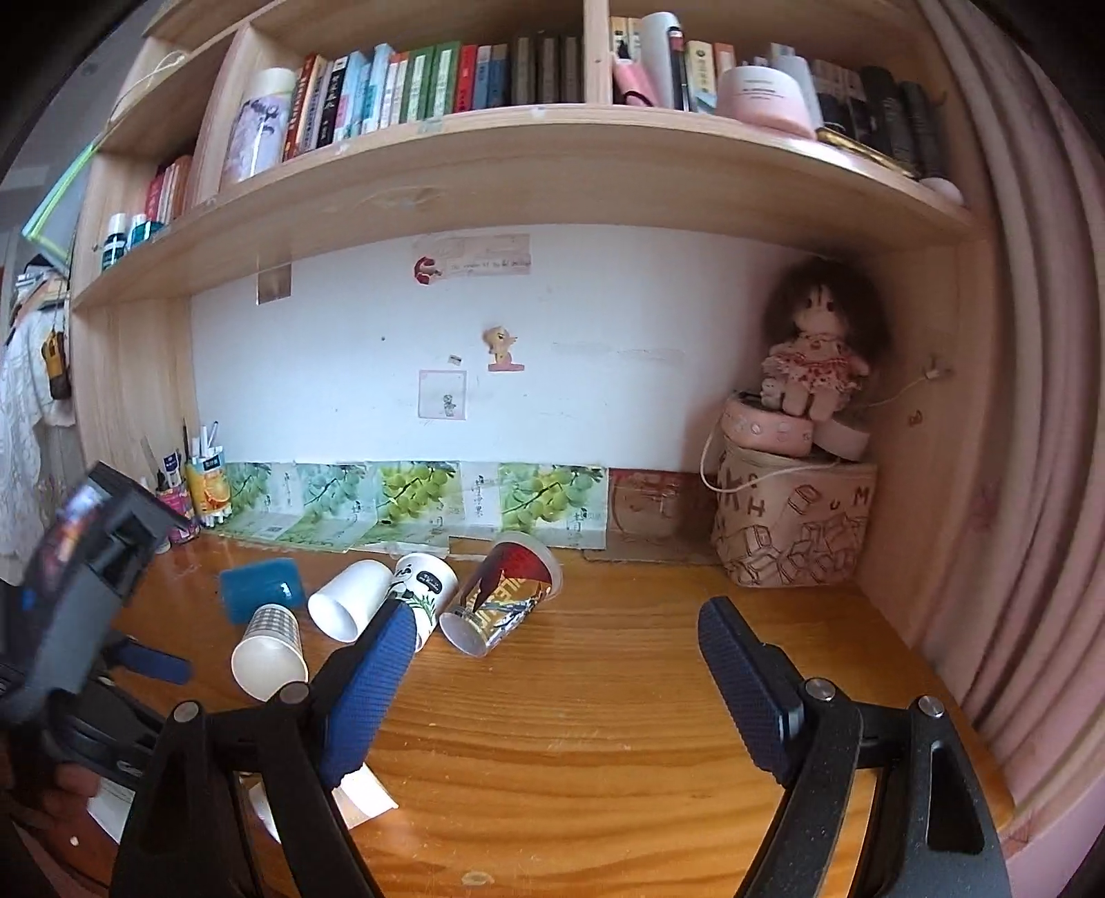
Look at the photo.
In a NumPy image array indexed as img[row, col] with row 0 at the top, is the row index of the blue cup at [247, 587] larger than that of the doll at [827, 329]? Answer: yes
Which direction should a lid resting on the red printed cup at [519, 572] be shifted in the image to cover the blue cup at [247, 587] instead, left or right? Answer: left
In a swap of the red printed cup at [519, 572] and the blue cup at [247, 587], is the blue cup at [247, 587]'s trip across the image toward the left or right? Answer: right
